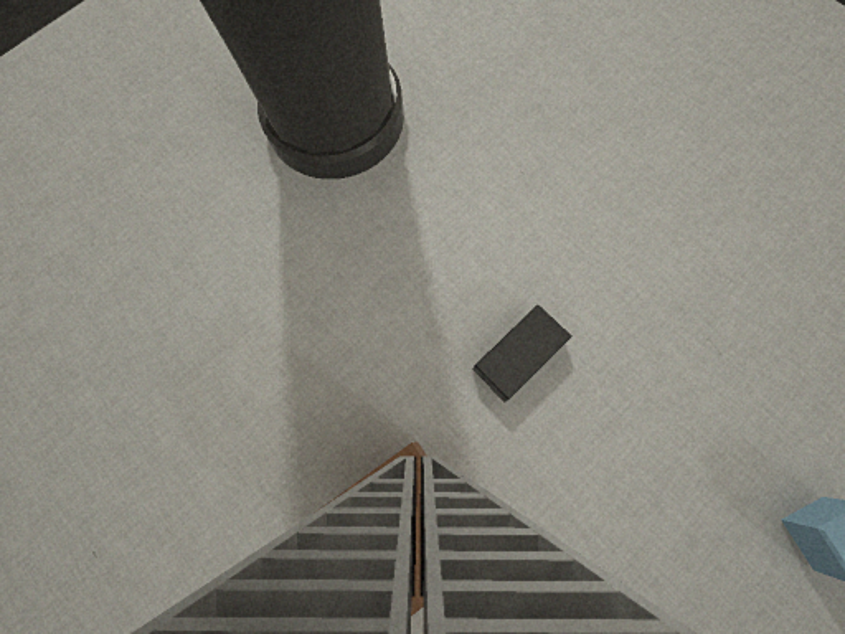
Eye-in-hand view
> How far should I advance the hand so its fingertips are level with the cube seen at (821,535)? (Unit: cm)
Roughly 8.8 cm ahead of the tips.
> Do we move right or left to line up with the block seen at (522,352)?
Right, I think.
> how far do the fingers have to go forward to get to the block seen at (522,352)
(Unit: cm)
About 13.1 cm.
> in gripper-cam coordinates, is the cube seen at (821,535) an up move or a down move?
Shift down.
> How long is a straight line from the fingertips to the point at (329,321)? (Unit: cm)
The fingertips are 16.8 cm from the point at (329,321).
> how far forward must the claw go to be level with the point at (195,30)
(Unit: cm)
24.2 cm or so.
